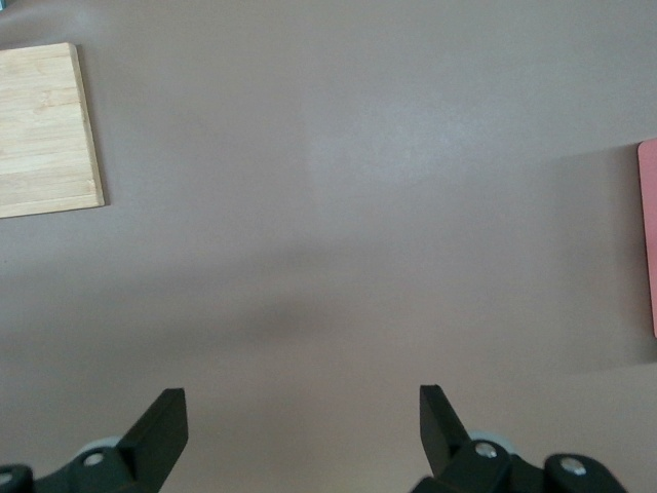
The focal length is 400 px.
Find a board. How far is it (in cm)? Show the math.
Position in the image: (48, 164)
Opposite edges: (32, 48), (52, 211)
Size in pixels = sqrt((52 - 32)^2 + (211 - 48)^2) = 164 px
Real size ≈ 23.8 cm
Depth = focal length * real size / size in pixels = 400 * 23.8 / 164 = 58.0 cm
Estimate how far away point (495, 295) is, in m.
0.604
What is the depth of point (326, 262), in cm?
61.1
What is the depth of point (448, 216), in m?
0.593
